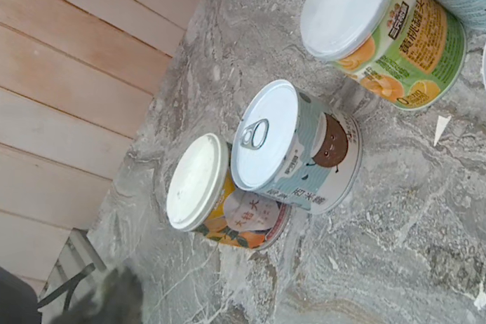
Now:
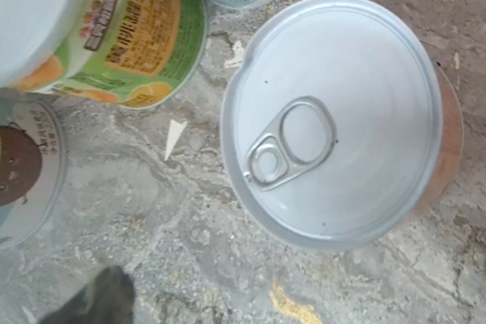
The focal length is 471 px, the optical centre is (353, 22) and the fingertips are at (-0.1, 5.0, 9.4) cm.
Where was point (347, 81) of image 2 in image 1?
out of view
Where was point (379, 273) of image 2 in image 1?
out of view
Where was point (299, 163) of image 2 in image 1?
out of view
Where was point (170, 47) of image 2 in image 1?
[439, 52]
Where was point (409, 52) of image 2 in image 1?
out of view
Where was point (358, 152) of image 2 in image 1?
out of view
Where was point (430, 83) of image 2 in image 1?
out of view
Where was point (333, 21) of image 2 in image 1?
out of view
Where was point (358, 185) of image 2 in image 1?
out of view
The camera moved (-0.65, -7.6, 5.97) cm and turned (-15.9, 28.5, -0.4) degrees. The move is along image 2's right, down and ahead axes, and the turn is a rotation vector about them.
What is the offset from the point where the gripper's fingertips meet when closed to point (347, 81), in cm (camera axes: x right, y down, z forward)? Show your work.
In image 1: out of view, so can't triangulate
Depth ≈ 15.1 cm
Right of the camera = (x - centre x) · depth / focal length = (347 - 353) · 15.1 / 471 = -0.2 cm
Down from the camera = (y - centre y) · depth / focal length = (81 - 22) · 15.1 / 471 = 1.9 cm
From the fingertips = (right, down, depth) - fingertips = (-0.2, 1.9, 15.1) - (-0.1, 5.0, 9.4) = (-0.1, -3.1, 5.7) cm
Would closing now pinch that exact spot? no
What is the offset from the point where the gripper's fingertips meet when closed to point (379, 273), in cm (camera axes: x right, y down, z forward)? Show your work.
In image 1: out of view, so can't triangulate
Depth ≈ 19.0 cm
Right of the camera ≈ 1.1 cm
Down from the camera ≈ 9.5 cm
From the fingertips = (right, down, depth) - fingertips = (1.1, 9.5, 19.0) - (-0.1, 5.0, 9.4) = (1.2, 4.5, 9.6) cm
Would closing now pinch that exact spot? no
